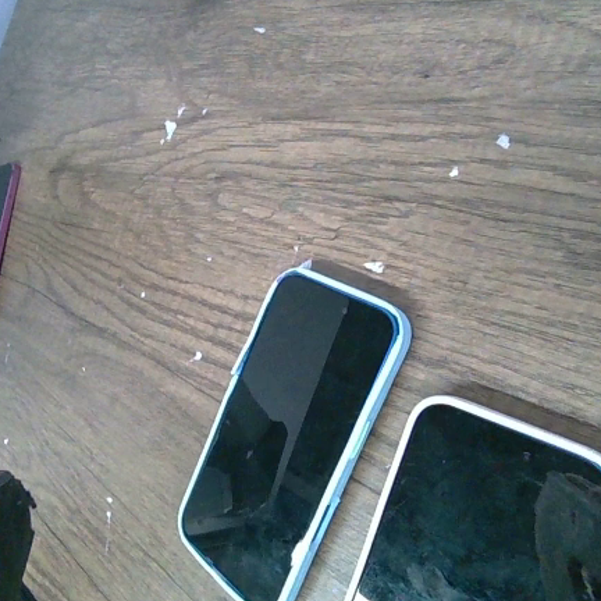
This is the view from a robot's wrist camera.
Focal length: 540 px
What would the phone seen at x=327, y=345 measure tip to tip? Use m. 0.152 metres
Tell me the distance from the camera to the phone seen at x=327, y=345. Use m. 0.243 metres
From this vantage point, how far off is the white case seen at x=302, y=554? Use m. 0.231 metres
